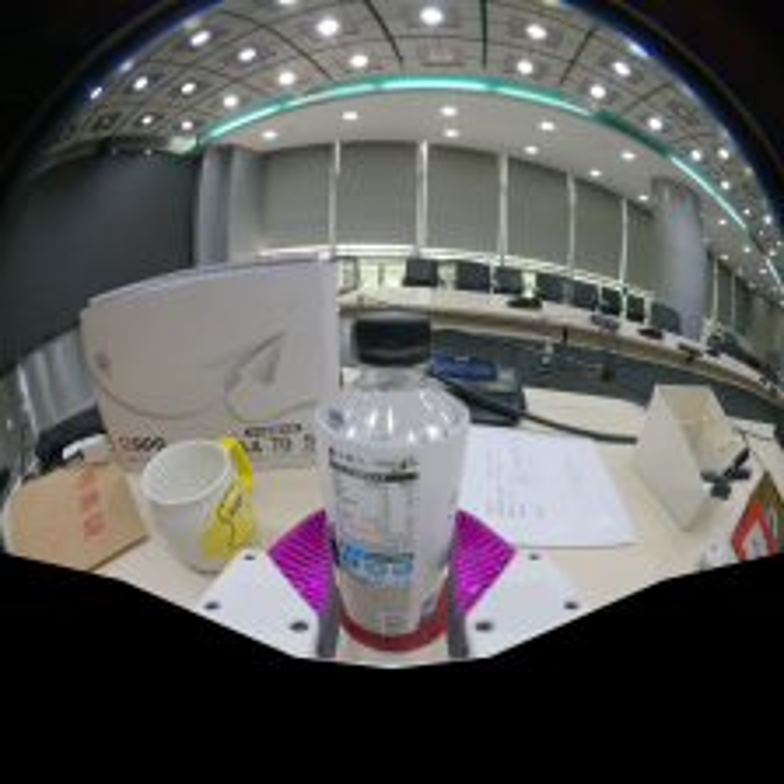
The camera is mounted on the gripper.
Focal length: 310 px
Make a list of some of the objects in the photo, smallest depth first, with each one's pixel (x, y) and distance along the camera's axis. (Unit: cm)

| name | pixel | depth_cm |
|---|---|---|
| white mug | [197, 491] | 22.7 |
| white paper box | [246, 351] | 25.7 |
| white paper sheet | [530, 488] | 30.6 |
| black office chair | [474, 278] | 427.2 |
| black office chair | [418, 271] | 432.1 |
| black office chair | [551, 288] | 432.7 |
| black office chair | [582, 295] | 437.9 |
| black office chair | [635, 306] | 443.0 |
| black office chair | [505, 281] | 444.8 |
| black office chair | [610, 302] | 451.9 |

